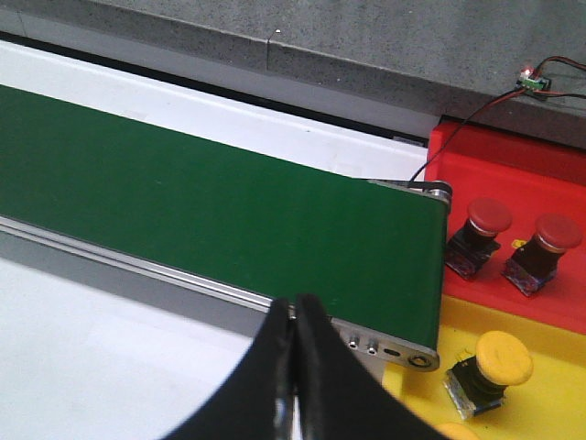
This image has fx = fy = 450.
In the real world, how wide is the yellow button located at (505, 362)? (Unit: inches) 1.4 inches
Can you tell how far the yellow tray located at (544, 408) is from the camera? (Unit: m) 0.358 metres
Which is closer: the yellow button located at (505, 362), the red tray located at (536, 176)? the yellow button
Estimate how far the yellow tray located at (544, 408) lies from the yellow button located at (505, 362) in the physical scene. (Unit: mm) 97 millimetres
